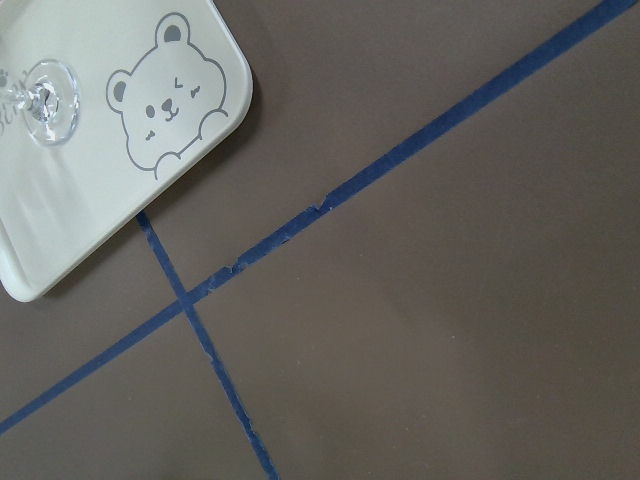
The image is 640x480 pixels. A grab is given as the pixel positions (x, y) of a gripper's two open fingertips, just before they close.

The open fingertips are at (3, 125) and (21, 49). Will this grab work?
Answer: No

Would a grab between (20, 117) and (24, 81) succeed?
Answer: Yes

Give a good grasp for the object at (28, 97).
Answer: [[24, 135], [41, 60]]

